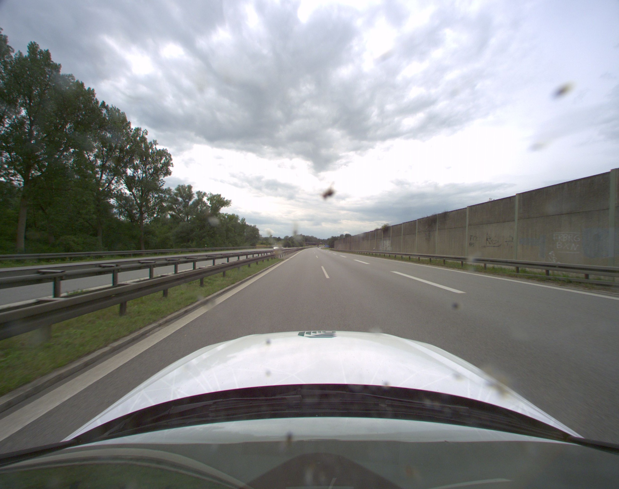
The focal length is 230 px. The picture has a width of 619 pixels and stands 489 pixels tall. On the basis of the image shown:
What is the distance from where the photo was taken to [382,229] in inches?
1385

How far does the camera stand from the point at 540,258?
11.3 m

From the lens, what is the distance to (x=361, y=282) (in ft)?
31.3

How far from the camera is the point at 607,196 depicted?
882 centimetres

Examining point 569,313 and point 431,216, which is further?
point 431,216

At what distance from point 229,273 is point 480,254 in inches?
619

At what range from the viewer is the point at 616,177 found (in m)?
8.53

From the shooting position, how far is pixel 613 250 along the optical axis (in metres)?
8.56

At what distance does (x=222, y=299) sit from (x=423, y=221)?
2188 centimetres

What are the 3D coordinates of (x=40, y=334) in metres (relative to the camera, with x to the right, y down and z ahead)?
(-3.89, 1.28, 3.30)

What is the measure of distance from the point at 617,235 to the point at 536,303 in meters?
6.24

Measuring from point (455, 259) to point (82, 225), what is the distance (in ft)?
259

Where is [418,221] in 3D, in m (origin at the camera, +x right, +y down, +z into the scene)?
(11.07, -2.25, 24.43)

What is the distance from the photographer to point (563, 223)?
33.9ft

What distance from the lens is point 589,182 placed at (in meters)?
9.44

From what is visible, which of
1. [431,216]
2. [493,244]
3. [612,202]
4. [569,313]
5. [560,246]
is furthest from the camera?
[431,216]

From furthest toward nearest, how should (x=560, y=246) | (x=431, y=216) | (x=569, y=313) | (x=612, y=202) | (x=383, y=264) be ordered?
(x=431, y=216), (x=383, y=264), (x=560, y=246), (x=612, y=202), (x=569, y=313)

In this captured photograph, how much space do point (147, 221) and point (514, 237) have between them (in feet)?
234

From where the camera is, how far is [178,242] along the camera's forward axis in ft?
243

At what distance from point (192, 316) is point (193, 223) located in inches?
3266

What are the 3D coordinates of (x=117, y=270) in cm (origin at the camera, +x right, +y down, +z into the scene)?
(-511, 71, 602)

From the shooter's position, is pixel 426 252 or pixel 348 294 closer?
pixel 348 294

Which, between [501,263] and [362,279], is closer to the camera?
[362,279]
